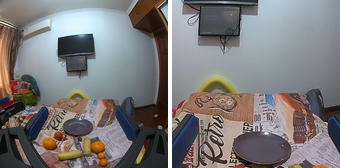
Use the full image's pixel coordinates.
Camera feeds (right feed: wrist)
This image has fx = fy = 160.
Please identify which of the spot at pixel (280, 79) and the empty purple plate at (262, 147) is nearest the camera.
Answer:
Pretty sure it's the empty purple plate at (262, 147).
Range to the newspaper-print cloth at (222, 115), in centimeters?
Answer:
That's 67.9 cm.
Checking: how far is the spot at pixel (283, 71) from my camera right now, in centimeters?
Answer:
I'd say 168.3 cm.
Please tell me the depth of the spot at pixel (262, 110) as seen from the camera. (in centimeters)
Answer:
Its depth is about 77.4 cm.
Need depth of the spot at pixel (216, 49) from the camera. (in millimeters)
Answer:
The camera is 1465 mm from the spot at pixel (216, 49).
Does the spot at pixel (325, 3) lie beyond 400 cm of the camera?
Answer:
no
